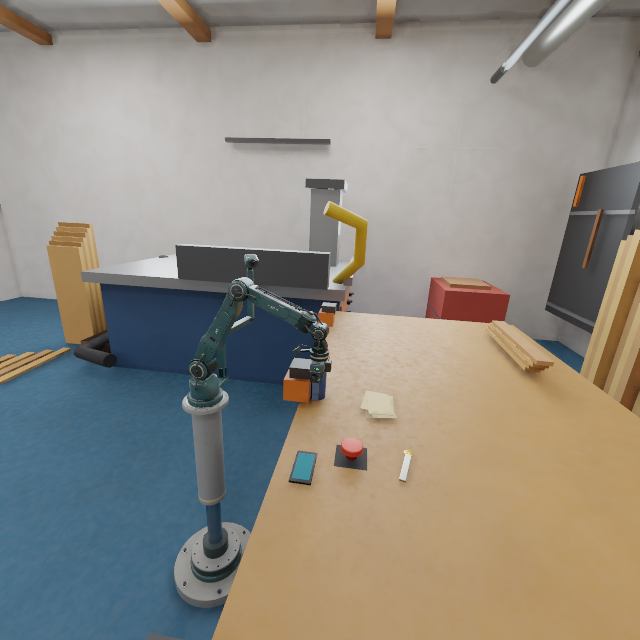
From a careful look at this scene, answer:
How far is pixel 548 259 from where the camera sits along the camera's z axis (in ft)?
15.267

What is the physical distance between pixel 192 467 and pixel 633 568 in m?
2.174

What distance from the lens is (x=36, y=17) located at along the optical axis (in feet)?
14.296

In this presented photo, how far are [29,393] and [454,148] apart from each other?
5.534 metres

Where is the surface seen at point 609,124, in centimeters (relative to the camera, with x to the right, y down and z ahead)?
(362.7, -244.9, 410.7)

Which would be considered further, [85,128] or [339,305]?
[85,128]

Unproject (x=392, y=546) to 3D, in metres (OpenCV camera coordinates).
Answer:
(0.182, 0.567, 0.821)

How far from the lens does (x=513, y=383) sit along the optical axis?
1.696 meters

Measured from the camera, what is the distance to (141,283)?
3.041 meters

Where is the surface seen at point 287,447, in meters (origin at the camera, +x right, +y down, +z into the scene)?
(-0.114, 0.449, 1.154)

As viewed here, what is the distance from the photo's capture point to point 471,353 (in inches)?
81.20

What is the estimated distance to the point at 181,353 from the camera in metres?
3.377

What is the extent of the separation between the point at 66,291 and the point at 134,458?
262.1cm

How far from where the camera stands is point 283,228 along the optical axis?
5036 mm

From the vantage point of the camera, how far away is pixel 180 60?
4.556 metres

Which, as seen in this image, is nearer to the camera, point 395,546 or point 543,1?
point 395,546

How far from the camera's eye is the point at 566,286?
426.0 cm

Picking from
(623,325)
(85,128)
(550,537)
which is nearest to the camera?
(550,537)

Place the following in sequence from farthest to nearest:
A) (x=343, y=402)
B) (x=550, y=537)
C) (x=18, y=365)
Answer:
(x=18, y=365) > (x=343, y=402) > (x=550, y=537)

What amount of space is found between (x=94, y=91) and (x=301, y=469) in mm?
6306

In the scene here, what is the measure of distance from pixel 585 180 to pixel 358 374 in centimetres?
436.3

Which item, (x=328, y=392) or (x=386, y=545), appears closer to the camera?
(x=386, y=545)

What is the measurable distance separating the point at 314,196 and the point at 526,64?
3.019 m
